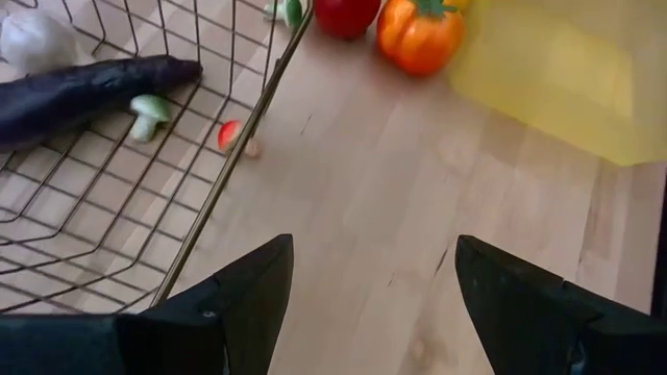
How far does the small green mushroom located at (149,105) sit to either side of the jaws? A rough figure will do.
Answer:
It comes to 0.16 m left.
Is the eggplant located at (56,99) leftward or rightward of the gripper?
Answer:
I'd say left.
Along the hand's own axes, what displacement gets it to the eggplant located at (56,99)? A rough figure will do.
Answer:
It's 0.20 m left, 0.04 m up and 0.14 m forward in the gripper's frame.
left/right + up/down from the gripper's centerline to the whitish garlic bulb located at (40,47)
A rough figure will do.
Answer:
0.22 m left and 0.07 m up.
